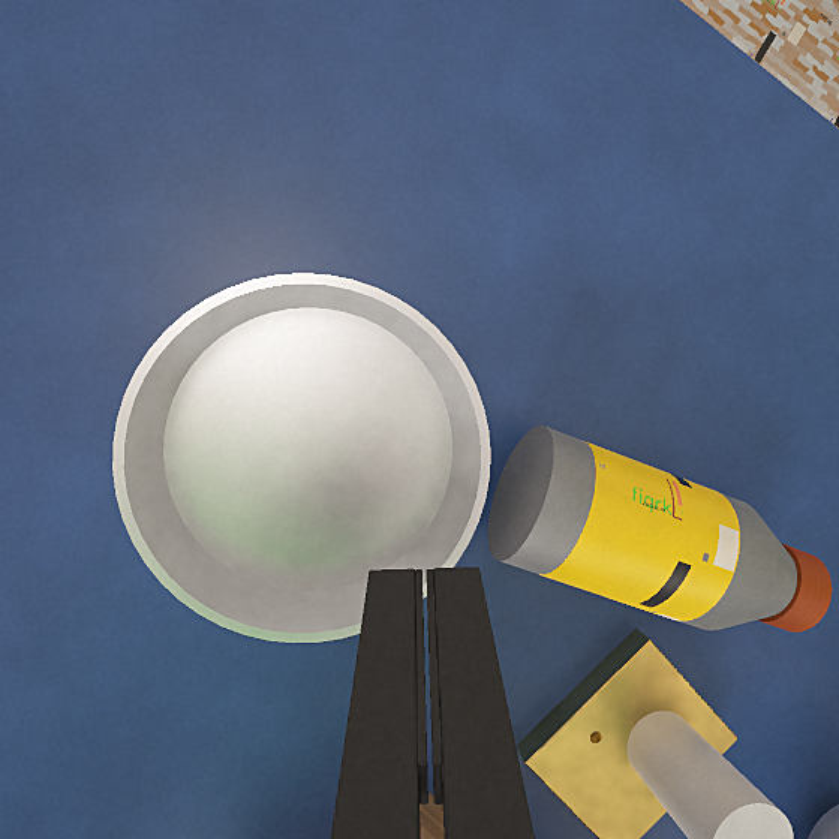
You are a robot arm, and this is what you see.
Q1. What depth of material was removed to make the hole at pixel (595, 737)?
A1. 0.4 cm

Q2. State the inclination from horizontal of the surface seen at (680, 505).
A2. 38 degrees

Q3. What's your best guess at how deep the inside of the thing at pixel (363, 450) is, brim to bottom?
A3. 2.9 cm

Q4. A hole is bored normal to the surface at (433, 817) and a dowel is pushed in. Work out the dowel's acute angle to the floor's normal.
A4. 90 degrees

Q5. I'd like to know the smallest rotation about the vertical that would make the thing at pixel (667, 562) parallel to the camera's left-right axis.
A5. 20 degrees

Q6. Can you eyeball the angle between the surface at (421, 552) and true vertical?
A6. 12 degrees

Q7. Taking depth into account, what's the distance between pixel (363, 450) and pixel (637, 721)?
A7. 15.0 cm

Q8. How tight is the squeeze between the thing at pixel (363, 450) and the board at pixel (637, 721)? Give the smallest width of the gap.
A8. 8.3 cm

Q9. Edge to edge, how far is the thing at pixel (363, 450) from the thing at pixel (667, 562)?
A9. 1.2 cm

